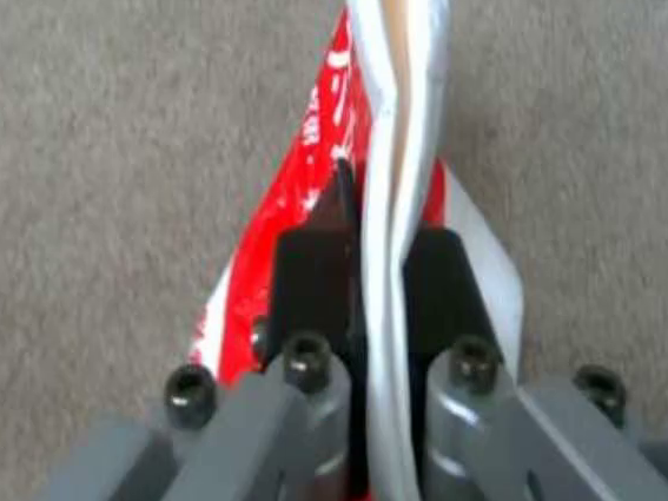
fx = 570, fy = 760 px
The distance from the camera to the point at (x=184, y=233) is 18.4 centimetres.
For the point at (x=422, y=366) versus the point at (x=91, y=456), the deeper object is the point at (x=422, y=366).
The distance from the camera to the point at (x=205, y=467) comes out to 7.1 centimetres.
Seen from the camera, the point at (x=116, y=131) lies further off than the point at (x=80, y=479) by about 12.2 centimetres.
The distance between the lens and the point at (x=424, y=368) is 10.1 centimetres.
